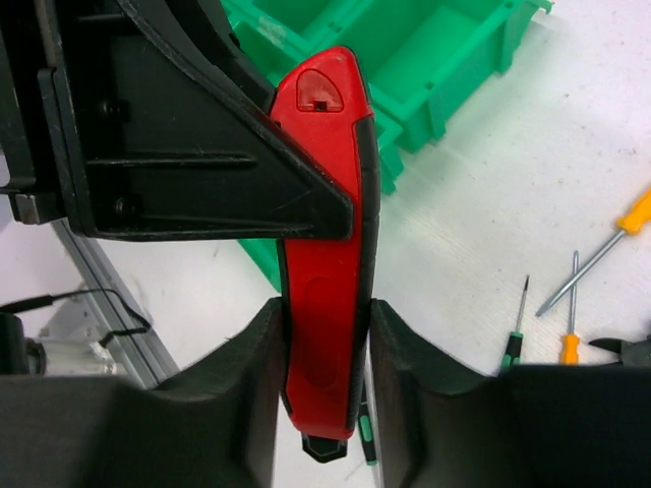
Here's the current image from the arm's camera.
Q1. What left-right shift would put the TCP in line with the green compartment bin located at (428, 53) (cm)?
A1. 10.6 cm to the right.

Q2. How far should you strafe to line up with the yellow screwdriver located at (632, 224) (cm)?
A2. 23.2 cm to the right.

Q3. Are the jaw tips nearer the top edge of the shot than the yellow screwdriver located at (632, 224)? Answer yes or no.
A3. No.

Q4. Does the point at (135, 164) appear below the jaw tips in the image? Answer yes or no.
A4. No.

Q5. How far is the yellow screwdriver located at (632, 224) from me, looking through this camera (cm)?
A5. 30.0 cm.

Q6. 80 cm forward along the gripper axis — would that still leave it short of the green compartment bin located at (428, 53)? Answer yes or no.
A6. No.

